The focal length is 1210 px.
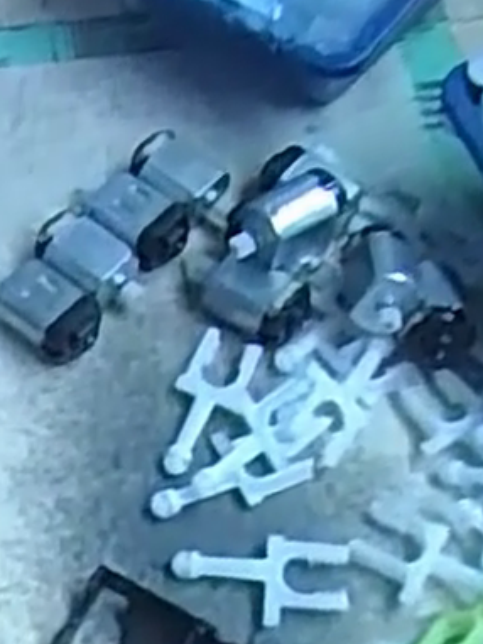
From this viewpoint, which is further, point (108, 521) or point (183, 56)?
point (183, 56)

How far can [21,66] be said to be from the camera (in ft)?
1.255

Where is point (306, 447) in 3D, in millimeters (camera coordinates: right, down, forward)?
(16, 32, 311)

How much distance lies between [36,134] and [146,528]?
0.132m

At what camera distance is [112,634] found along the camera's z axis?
284mm

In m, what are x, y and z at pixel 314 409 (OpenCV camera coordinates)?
(0.019, 0.023, 0.317)

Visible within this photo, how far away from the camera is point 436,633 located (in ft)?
0.938

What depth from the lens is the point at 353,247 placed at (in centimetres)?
33.3

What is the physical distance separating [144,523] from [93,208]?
9.1 centimetres

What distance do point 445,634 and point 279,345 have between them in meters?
0.086

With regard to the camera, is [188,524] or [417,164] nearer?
[188,524]

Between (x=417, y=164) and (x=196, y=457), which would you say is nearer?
(x=196, y=457)

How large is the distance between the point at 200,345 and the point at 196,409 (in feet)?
0.062

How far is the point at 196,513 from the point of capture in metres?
0.303

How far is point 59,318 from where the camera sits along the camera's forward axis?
0.316 m

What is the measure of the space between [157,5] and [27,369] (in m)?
0.145

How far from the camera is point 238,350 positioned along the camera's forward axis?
1.063 feet

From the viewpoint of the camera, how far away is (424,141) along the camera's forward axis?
37.6cm

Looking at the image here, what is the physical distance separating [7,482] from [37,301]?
4.9 centimetres

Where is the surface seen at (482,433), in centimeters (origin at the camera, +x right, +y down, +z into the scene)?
(5.9, 2.8, 30.9)

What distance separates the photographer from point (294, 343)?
32.9 cm
